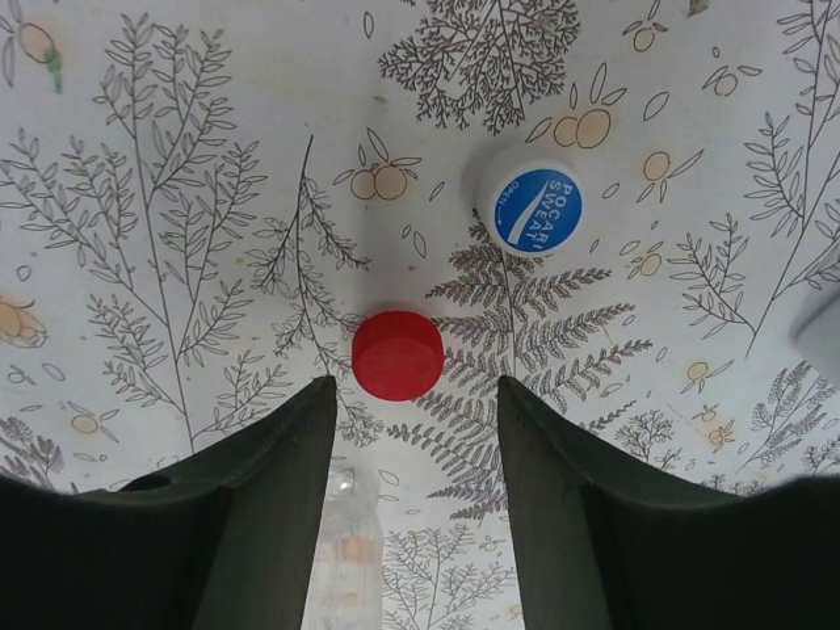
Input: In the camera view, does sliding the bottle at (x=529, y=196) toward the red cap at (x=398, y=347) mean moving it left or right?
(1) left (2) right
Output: 1
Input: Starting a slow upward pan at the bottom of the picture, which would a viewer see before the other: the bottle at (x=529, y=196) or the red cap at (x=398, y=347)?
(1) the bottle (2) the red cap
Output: 2
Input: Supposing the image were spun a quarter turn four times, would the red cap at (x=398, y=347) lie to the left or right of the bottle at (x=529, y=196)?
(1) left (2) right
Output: 1
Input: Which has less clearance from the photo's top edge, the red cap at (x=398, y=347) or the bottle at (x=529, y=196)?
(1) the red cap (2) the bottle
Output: 2
